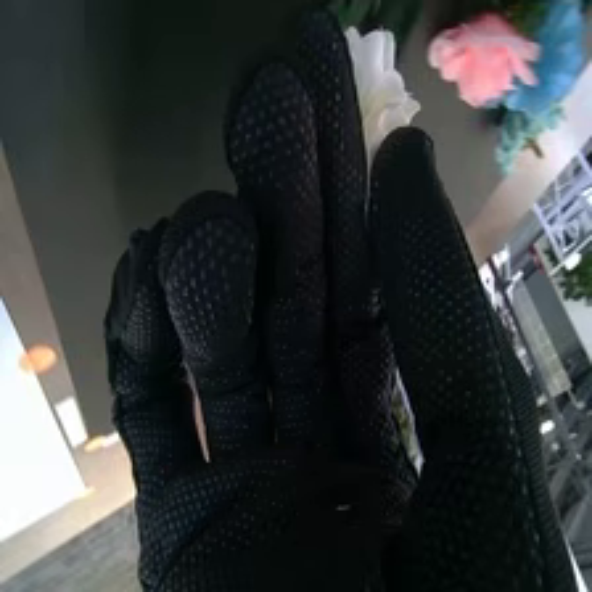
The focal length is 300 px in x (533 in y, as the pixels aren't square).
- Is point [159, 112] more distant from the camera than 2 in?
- yes
